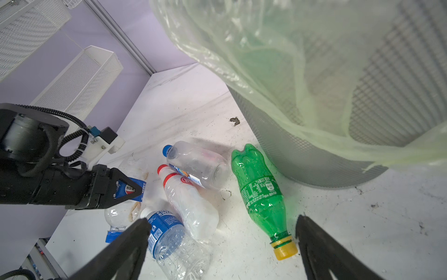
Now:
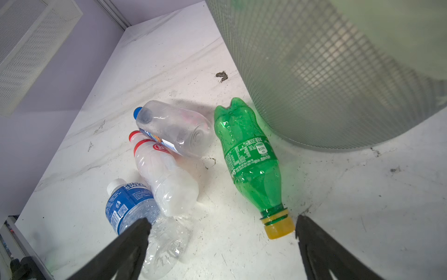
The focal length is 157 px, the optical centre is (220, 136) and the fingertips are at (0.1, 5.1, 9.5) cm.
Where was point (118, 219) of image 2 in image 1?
[154, 241]
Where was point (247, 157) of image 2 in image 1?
[258, 193]
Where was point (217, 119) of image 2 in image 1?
[234, 159]
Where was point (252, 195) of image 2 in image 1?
[263, 223]
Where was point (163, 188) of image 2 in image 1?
[193, 215]
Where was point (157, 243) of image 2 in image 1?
[184, 265]
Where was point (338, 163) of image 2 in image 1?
[330, 199]
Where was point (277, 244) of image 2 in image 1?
[285, 266]
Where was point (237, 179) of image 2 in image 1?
[251, 209]
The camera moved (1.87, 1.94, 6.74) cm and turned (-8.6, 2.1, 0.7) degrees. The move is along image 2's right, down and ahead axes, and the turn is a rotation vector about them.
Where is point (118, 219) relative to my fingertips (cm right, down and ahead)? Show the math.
Match in image 1: (154, 241)
Lens distortion: small
With the camera's turn undone = (154, 241) rotated by (8.6, -2.1, -0.7) degrees = (154, 212)
Disparity in x = 154 - 118 = 36 px
Pixels from centre = 154 - 220 = -66 px
Depth = (focal length × move right - pixels from centre × move ahead) / disparity = (157 × 1.87 - (-66) × 6.74) / 36 = (293.59 - (-444.84)) / 36 = 738.43 / 36 = 20.5 cm
Right of the camera ≈ -13.4 cm
Down from the camera ≈ 10.1 cm
From the fingertips = (right, down, depth) - fingertips = (-13.4, 10.1, 20.5) - (0.1, 5.1, 9.5) = (-13.5, 5.0, 11.0) cm
Between the fingers? no
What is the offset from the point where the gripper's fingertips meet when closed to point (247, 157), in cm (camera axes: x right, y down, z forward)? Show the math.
Match in image 1: (258, 193)
Lens distortion: small, but non-square pixels can throw off triangulation
Estimated depth ≈ 17.3 cm
Right of the camera = (x - centre x) × depth / focal length = (247 - 220) × 17.3 / 157 = 3.0 cm
Down from the camera = (y - centre y) × depth / focal length = (157 - 136) × 17.3 / 157 = 2.3 cm
From the fingertips = (right, down, depth) - fingertips = (3.0, 2.3, 17.3) - (0.1, 5.1, 9.5) = (2.9, -2.8, 7.8) cm
Between the fingers? no
